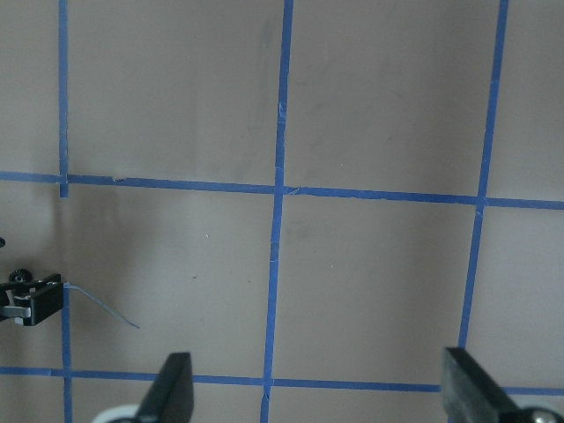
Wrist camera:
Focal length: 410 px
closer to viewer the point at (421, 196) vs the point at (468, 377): the point at (468, 377)
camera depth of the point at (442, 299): 19.7 inches
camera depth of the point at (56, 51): 17.7 inches
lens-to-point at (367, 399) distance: 20.3 inches
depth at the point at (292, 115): 18.3 inches
